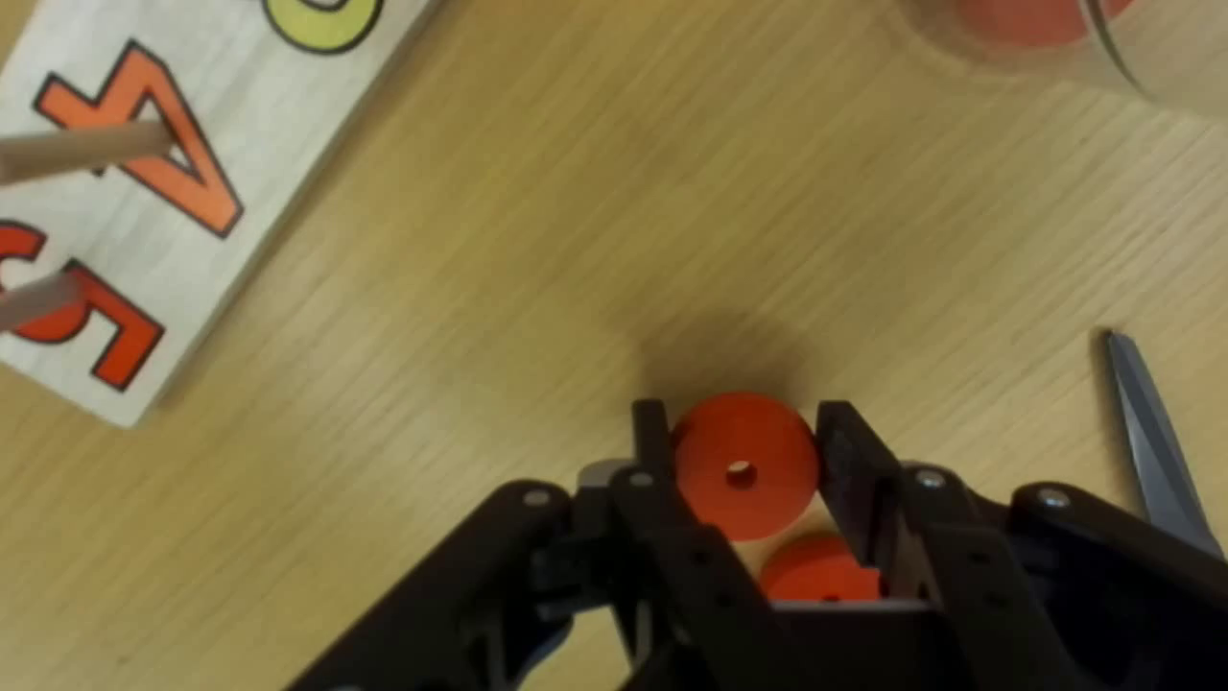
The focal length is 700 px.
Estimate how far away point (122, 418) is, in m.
0.164
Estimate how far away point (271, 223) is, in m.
0.147
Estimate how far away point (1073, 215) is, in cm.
16.5
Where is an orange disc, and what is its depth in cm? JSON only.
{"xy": [743, 444], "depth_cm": 15.7}
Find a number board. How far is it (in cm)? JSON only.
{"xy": [253, 70], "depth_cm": 13.6}
